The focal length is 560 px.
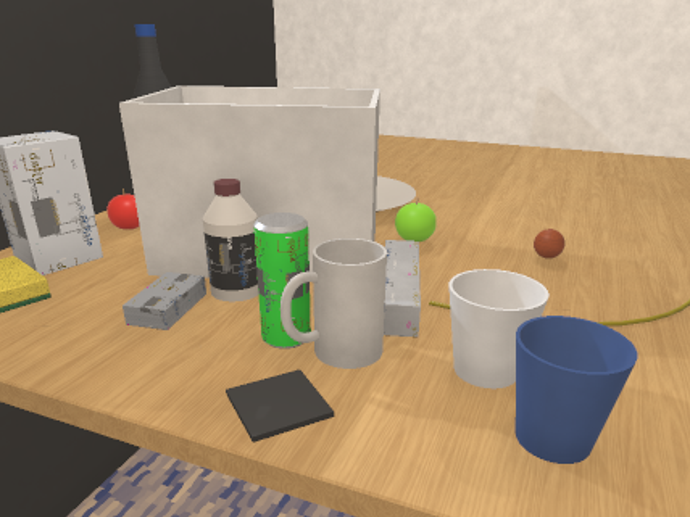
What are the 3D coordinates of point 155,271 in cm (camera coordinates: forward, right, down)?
(74.8, -25.4, 1.8)

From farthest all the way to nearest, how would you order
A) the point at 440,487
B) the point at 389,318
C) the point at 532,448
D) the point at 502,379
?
the point at 389,318 > the point at 502,379 > the point at 532,448 > the point at 440,487

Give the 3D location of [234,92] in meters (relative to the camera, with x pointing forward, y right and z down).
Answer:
(0.842, -0.162, -0.242)

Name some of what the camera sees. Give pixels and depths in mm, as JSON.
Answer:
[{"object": "bottle", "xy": [231, 244], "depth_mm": 651}, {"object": "box", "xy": [44, 198], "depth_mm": 728}, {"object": "sponge", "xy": [4, 284], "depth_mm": 657}, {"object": "cup", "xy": [561, 395], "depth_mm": 390}]

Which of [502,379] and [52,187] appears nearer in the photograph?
[502,379]

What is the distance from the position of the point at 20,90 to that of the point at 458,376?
918 mm

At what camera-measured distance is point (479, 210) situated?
1034 millimetres

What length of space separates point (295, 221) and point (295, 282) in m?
0.064

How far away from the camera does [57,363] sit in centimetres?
54.9

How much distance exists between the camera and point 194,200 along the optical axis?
705 millimetres

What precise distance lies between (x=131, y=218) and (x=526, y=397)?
2.289 ft

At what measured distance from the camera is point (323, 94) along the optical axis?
0.833 metres

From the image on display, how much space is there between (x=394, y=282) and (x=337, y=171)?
0.151m

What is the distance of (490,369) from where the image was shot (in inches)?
19.78

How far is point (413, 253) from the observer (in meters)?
0.726

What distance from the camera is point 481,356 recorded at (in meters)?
0.498

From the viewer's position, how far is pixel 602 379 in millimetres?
377
